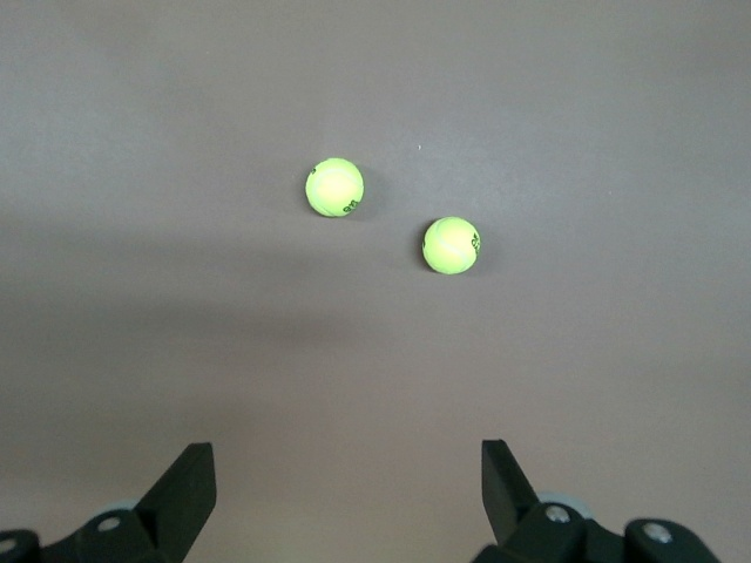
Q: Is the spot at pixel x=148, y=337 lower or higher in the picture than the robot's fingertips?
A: Higher.
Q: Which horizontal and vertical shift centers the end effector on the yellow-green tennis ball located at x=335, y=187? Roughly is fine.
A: 3 centimeters to the left, 13 centimeters up.
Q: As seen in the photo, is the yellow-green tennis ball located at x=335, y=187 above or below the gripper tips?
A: Above.
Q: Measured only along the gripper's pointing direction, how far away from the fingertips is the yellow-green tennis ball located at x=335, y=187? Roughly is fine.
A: 36 centimeters.
